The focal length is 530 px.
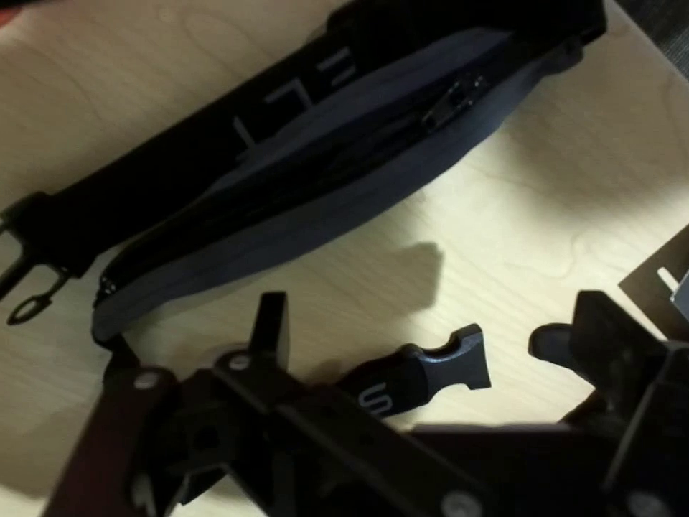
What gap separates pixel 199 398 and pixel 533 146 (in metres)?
0.169

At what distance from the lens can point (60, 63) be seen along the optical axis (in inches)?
6.79

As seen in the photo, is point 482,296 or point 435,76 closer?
point 435,76

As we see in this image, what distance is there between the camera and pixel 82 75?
0.175m

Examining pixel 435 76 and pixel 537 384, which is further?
pixel 537 384

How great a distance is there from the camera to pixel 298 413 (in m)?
0.091

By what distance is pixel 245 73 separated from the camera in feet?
0.603

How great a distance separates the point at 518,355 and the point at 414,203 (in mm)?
106

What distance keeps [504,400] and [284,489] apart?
0.212 meters

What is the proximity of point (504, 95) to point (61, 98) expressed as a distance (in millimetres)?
151

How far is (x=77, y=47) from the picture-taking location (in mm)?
171

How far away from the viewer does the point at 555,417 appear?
297 millimetres

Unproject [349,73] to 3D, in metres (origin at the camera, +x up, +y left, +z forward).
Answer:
(0.062, -0.001, 0.176)

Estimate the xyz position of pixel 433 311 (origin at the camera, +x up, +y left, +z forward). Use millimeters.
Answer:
(-25, -42, 248)

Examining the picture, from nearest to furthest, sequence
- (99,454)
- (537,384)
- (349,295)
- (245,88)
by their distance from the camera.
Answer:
1. (99,454)
2. (245,88)
3. (349,295)
4. (537,384)

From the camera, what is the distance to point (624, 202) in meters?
0.237

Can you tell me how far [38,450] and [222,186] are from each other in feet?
0.549

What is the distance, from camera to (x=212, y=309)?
0.744ft

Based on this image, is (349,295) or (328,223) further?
(349,295)

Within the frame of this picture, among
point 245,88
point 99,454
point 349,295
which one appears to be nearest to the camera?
point 99,454

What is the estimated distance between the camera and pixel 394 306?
0.243 metres

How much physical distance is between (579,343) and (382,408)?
0.380 feet

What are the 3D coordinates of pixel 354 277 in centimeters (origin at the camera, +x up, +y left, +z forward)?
(-0.8, -0.4, 23.1)
